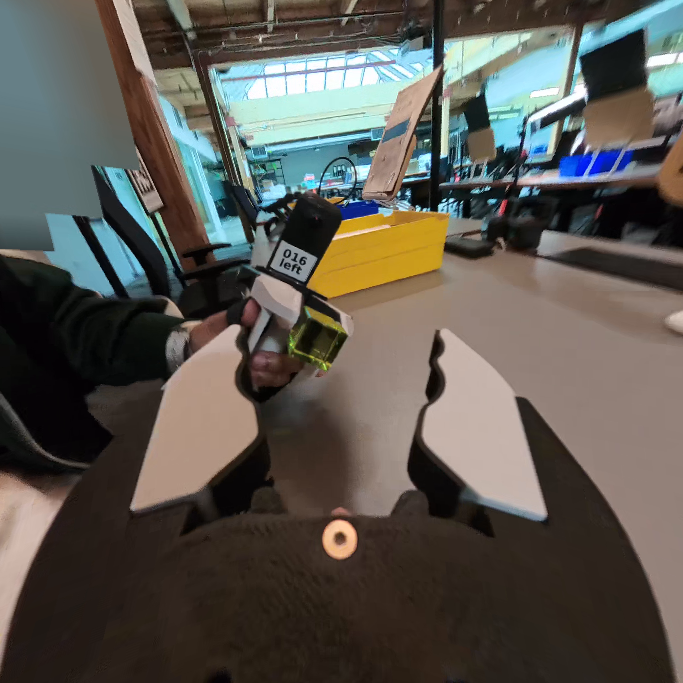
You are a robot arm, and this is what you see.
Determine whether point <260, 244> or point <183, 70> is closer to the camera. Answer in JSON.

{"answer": "point <260, 244>"}

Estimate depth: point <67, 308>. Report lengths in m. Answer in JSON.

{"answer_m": 0.32}

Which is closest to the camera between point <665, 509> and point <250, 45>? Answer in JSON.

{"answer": "point <665, 509>"}

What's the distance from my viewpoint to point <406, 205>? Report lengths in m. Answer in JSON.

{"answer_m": 4.17}

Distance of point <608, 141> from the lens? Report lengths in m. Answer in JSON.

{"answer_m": 1.53}

